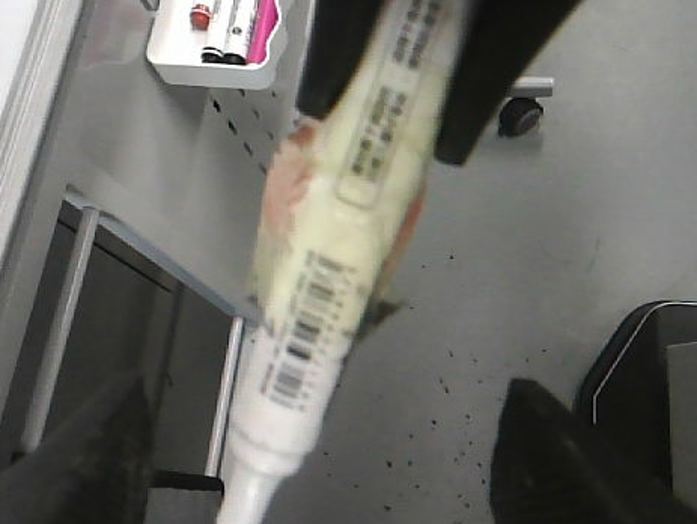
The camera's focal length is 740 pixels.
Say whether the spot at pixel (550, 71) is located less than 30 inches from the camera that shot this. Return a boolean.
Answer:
false
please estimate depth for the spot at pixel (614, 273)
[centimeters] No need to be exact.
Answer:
105
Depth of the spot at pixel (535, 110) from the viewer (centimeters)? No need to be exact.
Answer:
111
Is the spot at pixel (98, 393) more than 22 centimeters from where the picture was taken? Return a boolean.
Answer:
false
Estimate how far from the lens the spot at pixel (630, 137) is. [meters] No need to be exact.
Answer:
1.11
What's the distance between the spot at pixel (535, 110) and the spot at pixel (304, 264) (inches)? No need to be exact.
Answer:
42
